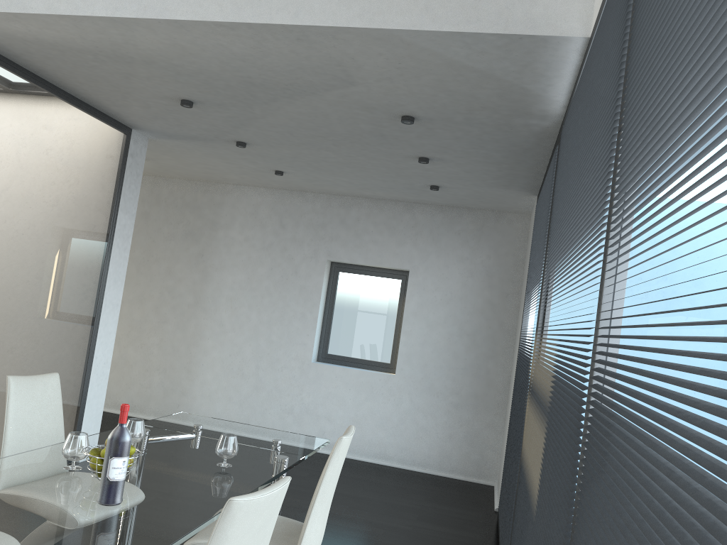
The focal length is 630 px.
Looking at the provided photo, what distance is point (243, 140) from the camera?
4.96m

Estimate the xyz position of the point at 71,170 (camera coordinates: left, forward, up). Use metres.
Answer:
(2.08, 4.48, 0.72)

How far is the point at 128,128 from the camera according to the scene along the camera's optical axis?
5059 millimetres

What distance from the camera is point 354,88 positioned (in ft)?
11.4

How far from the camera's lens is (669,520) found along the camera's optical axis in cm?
76

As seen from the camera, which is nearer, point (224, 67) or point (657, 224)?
point (657, 224)

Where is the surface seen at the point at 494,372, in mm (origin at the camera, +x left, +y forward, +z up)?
(-1302, 6259, -992)

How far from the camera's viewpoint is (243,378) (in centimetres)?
678

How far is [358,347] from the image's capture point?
677cm

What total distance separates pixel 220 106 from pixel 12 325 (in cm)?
197

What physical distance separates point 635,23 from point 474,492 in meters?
5.07

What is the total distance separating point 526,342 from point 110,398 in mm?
4938

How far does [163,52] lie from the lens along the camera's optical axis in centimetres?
334

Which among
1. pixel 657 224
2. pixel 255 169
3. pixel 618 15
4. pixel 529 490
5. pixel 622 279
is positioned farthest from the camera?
pixel 255 169

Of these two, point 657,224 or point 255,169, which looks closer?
point 657,224

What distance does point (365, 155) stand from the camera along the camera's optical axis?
4889mm

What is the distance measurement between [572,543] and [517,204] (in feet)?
15.7

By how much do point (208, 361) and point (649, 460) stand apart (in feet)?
21.0

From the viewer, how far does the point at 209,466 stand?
106 inches

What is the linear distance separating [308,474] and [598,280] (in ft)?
14.5

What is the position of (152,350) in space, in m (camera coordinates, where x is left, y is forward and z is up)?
(2.35, 7.02, -0.87)

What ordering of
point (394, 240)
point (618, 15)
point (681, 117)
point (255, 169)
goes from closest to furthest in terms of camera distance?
point (681, 117) → point (618, 15) → point (255, 169) → point (394, 240)
